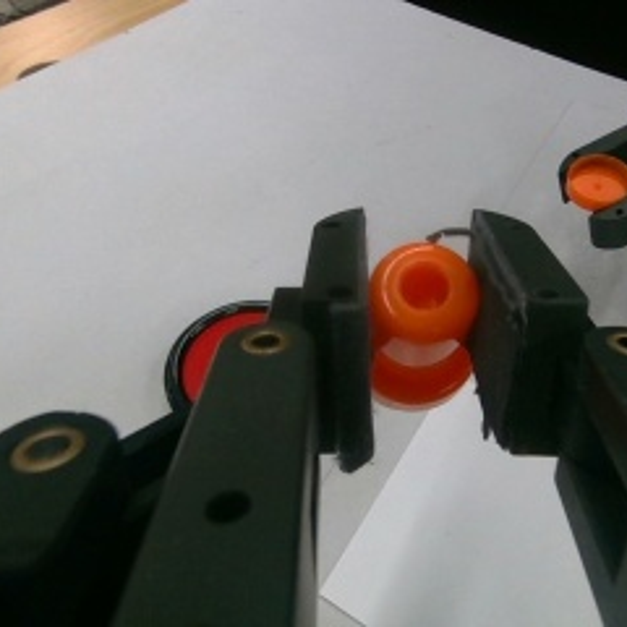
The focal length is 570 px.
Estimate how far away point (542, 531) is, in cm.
21.0
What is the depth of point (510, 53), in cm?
45.2
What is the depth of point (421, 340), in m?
0.100
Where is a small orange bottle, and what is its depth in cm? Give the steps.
Pixel: (421, 278)
Edge pixels: (423, 244), (423, 408)
Size in pixels = 408 - 244 = 164 px
Physical size ≈ 3.0 cm
Depth = focal length · physical size / size in pixels = 570 · 3.0 / 164 = 10.4 cm
